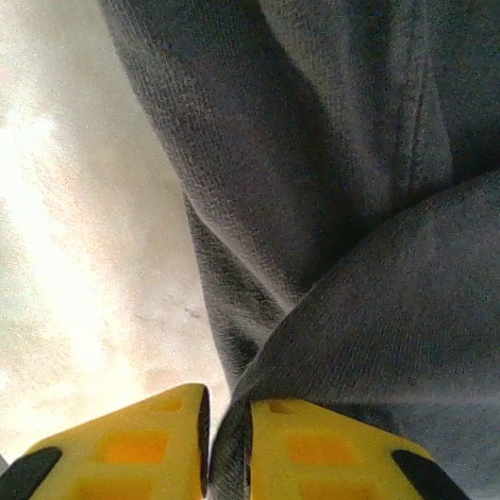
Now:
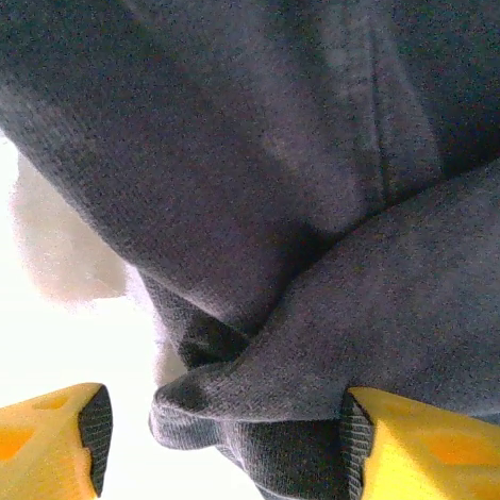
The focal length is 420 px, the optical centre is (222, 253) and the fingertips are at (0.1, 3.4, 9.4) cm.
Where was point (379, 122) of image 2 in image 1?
[416, 134]
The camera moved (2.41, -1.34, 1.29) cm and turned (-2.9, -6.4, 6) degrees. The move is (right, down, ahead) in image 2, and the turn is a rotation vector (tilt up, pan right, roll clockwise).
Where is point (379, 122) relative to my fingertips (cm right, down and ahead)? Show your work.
In image 1: (416, 134)
Lens distortion: small
Corrected for the turn = (416, 134) rotated by (2.9, 6.4, -6) degrees = (464, 79)
Shift in x = 464 - 379 = 85 px
Pixels from centre = 464 - 222 = 242 px
Depth = (focal length * move right - pixels from centre * move ahead) / shift = (420 * 2.41 - 242 * 1.29) / 85 = (1012.2 - 312.18) / 85 = 700.02 / 85 = 8.2 cm
Right of the camera = (x - centre x) * depth / focal length = (379 - 222) * 8.2 / 420 = 3.1 cm
Down from the camera = (y - centre y) * depth / focal length = (122 - 253) * 8.2 / 420 = -2.6 cm
Offset = (right, down, depth) - fingertips = (3.1, -2.6, 8.2) - (0.1, 3.4, 9.4) = (3.0, -6.0, -1.2) cm
Between the fingers? no
